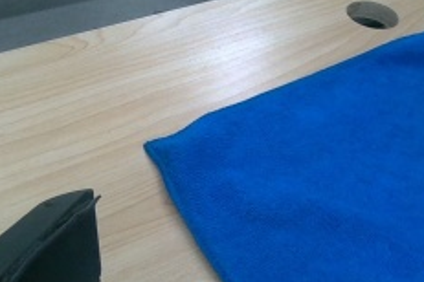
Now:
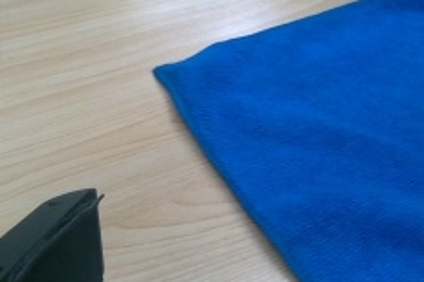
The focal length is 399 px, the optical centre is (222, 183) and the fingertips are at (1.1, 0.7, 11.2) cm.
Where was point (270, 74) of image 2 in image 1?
[263, 146]
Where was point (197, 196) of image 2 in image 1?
out of view
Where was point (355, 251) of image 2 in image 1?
out of view
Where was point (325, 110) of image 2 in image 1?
[319, 186]
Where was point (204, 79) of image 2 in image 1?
[196, 155]
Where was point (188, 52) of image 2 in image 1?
[179, 122]
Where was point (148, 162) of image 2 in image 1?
[140, 252]
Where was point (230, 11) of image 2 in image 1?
[222, 73]
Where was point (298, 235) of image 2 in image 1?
out of view
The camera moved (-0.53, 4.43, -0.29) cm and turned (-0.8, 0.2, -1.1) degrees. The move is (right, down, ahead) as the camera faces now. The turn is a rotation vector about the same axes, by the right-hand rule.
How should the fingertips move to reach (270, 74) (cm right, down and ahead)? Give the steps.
In image 1: (263, 146)
Lens distortion: small
Corrected for the turn = (263, 146) rotated by (0.8, -0.2, 1.1) degrees = (262, 141)
Parallax in y = 141 - 74 = 67 px
Pixels from centre = 141 - 183 = -42 px
Depth = (focal length · move down - pixels from centre · move ahead) / parallax = (399 · 4.43 - (-42) · (-0.29)) / 67 = (1767.57 - 12.18) / 67 = 1755.39 / 67 = 26.2 cm
Right of the camera = (x - centre x) · depth / focal length = (270 - 222) · 26.2 / 399 = 3.2 cm
Down from the camera = (y - centre y) · depth / focal length = (74 - 183) · 26.2 / 399 = -7.2 cm
Offset = (right, down, depth) - fingertips = (3.2, -7.2, 26.2) - (1.1, 0.7, 11.2) = (2.1, -7.9, 15.0) cm
Between the fingers? no
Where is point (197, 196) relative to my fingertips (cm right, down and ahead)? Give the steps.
In image 1: out of view, so can't triangulate
Depth by eye ≈ 20.1 cm
Right of the camera = (x - centre x) · depth / focal length = (197 - 222) · 20.1 / 399 = -1.3 cm
Down from the camera = (y - centre y) · depth / focal length = (196 - 183) · 20.1 / 399 = 0.7 cm
Offset = (right, down, depth) - fingertips = (-1.3, 0.7, 20.1) - (1.1, 0.7, 11.2) = (-2.4, 0.0, 8.9) cm
Between the fingers? no
